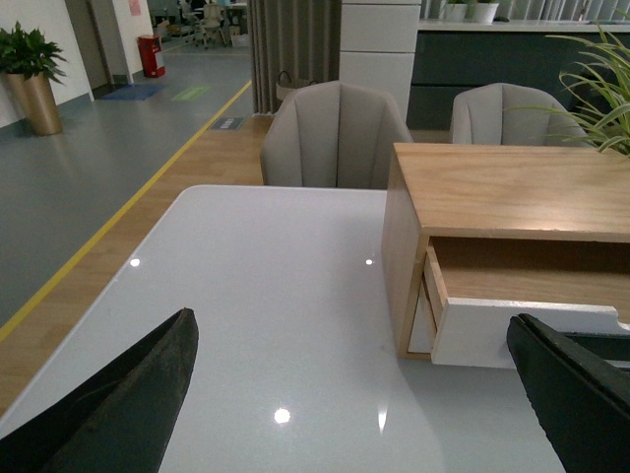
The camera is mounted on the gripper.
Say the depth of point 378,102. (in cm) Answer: Close to 105.9 centimetres.
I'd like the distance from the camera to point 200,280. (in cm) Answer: 67.6 centimetres from the camera.
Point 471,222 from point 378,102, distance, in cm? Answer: That's roughly 73.9 centimetres.
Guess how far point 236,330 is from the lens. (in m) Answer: About 0.576 metres.
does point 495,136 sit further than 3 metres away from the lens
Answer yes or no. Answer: No
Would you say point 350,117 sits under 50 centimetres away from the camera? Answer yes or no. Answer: No
